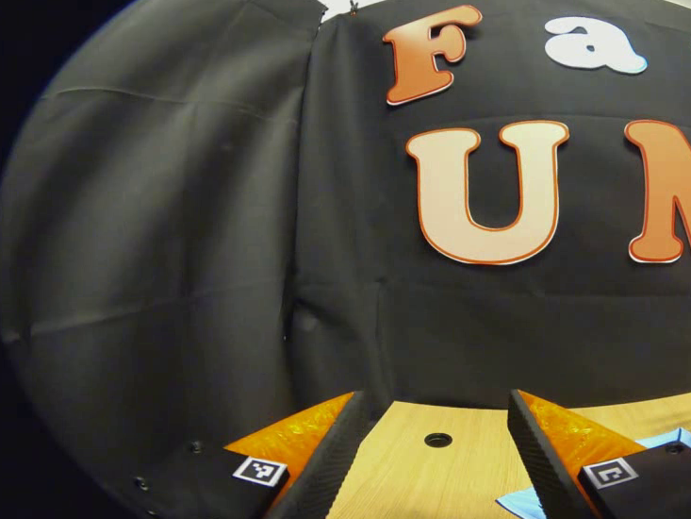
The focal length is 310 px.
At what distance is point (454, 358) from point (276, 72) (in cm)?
84.6

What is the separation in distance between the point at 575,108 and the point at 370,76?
1.660 feet

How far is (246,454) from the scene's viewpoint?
0.285 ft

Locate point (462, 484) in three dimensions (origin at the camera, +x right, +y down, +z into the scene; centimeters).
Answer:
(14.6, 40.9, 32.7)

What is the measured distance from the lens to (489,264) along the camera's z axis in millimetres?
535

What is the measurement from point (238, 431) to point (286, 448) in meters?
0.524

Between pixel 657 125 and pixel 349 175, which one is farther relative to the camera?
pixel 349 175

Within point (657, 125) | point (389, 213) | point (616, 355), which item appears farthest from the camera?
point (389, 213)

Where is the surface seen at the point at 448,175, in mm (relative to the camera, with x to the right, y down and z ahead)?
(201, -199, 568)

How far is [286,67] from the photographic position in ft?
1.932

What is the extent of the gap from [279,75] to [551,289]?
2.616 ft

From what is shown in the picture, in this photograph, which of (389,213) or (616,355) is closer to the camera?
(616,355)

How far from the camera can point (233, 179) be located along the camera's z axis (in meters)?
0.536

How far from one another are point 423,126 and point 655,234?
54.3 cm

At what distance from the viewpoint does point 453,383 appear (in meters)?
0.595

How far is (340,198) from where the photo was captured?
0.682 metres

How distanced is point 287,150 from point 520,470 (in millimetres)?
833

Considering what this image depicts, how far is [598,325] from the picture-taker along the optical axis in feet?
1.321

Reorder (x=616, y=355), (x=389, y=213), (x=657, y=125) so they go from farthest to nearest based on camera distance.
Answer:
(x=389, y=213)
(x=616, y=355)
(x=657, y=125)

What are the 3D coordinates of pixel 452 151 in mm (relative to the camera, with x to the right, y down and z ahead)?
(205, -256, 556)

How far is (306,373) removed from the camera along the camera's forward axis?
66.0 centimetres

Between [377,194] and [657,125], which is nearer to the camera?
[657,125]

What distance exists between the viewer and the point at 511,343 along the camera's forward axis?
517 mm
